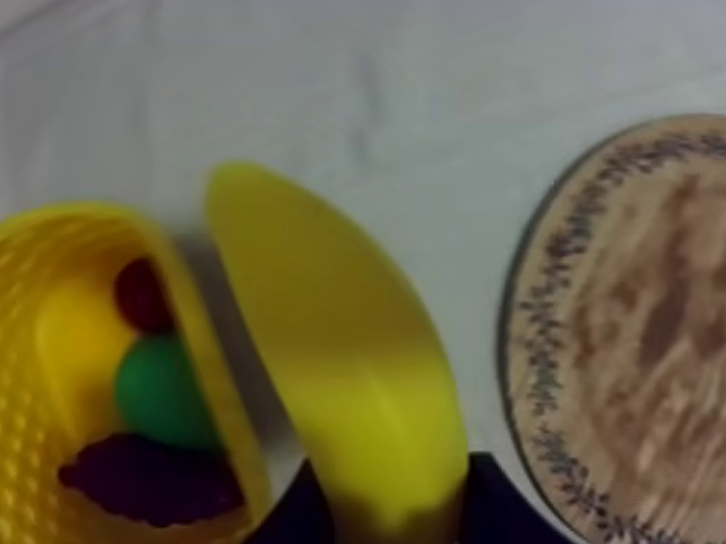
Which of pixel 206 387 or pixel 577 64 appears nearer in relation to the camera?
pixel 206 387

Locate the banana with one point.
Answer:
(327, 348)

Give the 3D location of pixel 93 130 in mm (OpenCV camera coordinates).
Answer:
(-188, -99, 373)

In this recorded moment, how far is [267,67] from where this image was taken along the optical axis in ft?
1.19

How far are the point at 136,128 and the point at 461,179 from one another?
0.22 meters

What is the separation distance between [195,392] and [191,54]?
22.0cm

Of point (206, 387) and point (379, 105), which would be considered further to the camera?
point (379, 105)

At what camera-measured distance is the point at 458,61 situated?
13.87 inches

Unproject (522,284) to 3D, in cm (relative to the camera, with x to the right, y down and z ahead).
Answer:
(9.3, 0.7, 33.7)

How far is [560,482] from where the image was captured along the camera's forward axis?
336 millimetres

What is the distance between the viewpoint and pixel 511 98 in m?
0.35

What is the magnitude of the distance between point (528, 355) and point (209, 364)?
7.21 inches

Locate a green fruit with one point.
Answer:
[160,389]

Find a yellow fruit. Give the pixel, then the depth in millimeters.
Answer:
(77,340), 364 millimeters

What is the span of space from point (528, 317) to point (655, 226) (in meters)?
0.10

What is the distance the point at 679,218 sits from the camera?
330mm

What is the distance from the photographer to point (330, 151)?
35.9 centimetres

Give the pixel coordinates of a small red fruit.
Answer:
(142,291)

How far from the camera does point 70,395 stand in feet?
1.19

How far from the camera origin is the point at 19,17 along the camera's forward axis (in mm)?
377

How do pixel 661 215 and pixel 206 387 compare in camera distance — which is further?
pixel 661 215
